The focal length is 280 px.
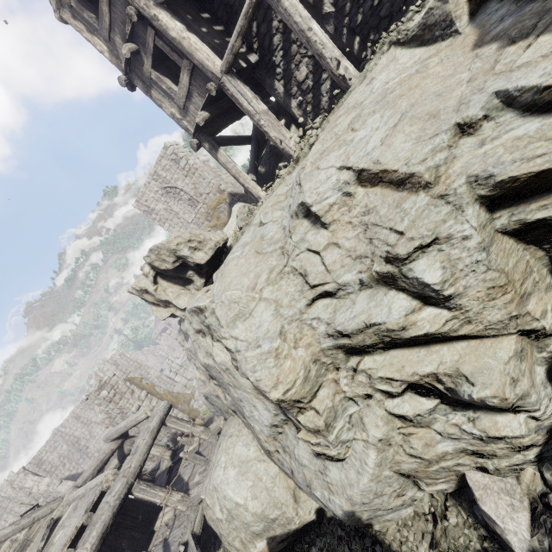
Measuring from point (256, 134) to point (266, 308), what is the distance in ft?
28.0

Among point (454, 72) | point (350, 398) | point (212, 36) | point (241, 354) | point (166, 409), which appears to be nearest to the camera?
point (454, 72)

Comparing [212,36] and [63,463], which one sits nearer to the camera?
[212,36]

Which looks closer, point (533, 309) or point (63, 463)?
point (533, 309)

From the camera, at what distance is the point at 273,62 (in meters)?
8.95

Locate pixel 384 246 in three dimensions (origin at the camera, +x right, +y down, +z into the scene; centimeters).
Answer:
(151, -41, 385)

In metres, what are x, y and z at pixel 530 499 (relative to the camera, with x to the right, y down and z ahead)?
(3.44, 3.03, 3.73)

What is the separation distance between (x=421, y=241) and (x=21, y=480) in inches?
1198

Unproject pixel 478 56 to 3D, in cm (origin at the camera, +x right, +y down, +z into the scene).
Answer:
(268, -290, 365)

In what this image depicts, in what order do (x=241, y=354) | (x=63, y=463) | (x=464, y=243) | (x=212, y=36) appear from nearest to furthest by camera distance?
(x=464, y=243) < (x=241, y=354) < (x=212, y=36) < (x=63, y=463)

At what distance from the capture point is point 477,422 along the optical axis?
12.9 feet

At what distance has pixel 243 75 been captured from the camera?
28.8 feet

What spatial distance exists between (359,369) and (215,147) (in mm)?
8593

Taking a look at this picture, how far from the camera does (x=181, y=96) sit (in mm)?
8727

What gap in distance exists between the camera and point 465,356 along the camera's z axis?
3.79 metres

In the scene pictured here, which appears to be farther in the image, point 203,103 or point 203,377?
point 203,377

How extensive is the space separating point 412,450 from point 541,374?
7.06ft

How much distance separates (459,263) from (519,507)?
3450mm

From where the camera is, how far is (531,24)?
3.29m

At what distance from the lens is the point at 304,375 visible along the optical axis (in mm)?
4750

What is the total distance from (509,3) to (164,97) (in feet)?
29.4

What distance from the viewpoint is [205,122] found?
28.6 ft

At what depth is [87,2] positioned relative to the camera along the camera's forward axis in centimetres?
832
